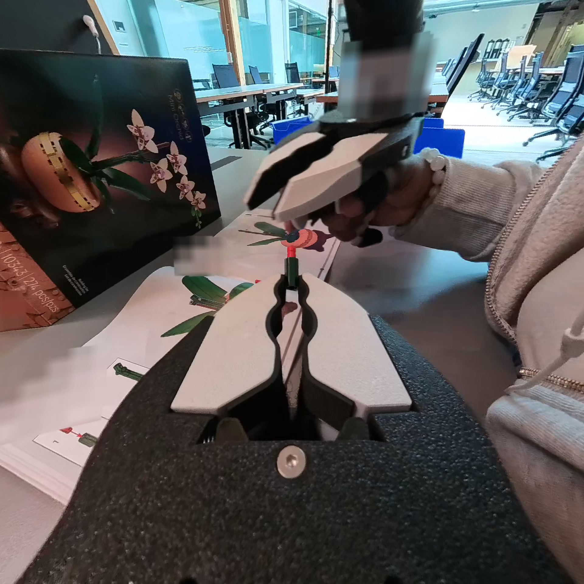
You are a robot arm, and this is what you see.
Input: Need the camera-distance difference: the point at (504, 242) minus the point at (391, 366). Roughly is fine. Use a full sentence.
Output: The difference in camera distance, the point at (504, 242) minus the point at (391, 366), is 0.11 metres.
Input: How far away does the point at (164, 360) sit from the point where this was shot? Roughly is fine. Use a full sentence.
Output: In camera coordinates, the point at (164, 360) has a depth of 0.08 metres.
Input: Give me the depth of the point at (47, 185). Roughly is fine. Use a full sentence.
Output: The range from the camera to the point at (47, 185) is 0.20 metres.
Input: Measure how much further back the point at (250, 265) is relative to the point at (380, 313). Roughly is fine. Use a full sentence.
Output: Seen from the camera, the point at (250, 265) lies further off than the point at (380, 313) by about 0.06 metres.
